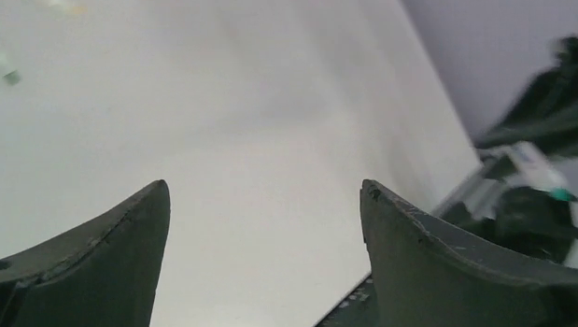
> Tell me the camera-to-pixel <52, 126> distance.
Somewhere near 25.9 centimetres.
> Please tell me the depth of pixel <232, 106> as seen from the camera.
Roughly 37.3 centimetres from the viewpoint.
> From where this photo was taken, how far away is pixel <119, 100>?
The depth is 29.7 centimetres.
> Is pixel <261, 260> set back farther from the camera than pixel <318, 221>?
no
